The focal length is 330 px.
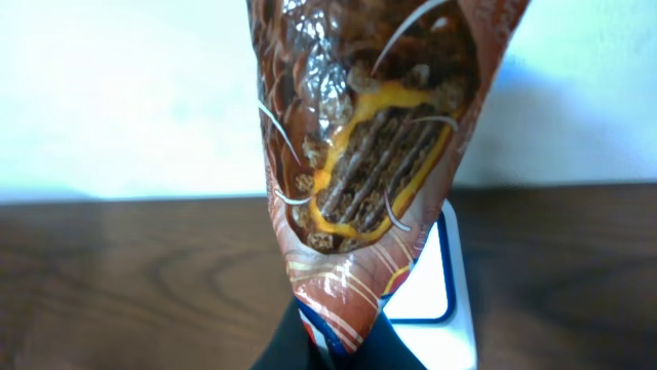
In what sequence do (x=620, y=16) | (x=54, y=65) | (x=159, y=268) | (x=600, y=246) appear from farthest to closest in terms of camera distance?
(x=159, y=268)
(x=54, y=65)
(x=600, y=246)
(x=620, y=16)

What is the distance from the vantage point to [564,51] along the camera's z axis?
0.20 meters

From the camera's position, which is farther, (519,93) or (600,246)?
(600,246)

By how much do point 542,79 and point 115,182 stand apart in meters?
0.51

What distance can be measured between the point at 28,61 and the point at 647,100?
1.580 feet

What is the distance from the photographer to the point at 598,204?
28.5cm

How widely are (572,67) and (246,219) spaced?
0.34 m

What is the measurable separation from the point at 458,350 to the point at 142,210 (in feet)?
1.45

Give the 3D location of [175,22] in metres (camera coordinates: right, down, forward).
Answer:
(-0.106, -0.114, 0.234)

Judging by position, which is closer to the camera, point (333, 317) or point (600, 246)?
point (333, 317)

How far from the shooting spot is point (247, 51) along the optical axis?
24.4cm

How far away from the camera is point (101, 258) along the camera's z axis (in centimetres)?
44.6

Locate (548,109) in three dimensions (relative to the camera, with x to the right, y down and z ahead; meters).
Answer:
(0.161, -0.054, 0.238)

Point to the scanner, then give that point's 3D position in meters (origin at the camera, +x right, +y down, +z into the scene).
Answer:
(439, 293), at (0.075, 0.072, 0.218)

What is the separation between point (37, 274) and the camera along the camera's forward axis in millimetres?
471

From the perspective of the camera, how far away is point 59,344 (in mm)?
389

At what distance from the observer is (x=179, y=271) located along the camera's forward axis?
0.39 meters

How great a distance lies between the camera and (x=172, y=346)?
341 millimetres

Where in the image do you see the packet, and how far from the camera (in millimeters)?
(370,154), 59 millimeters
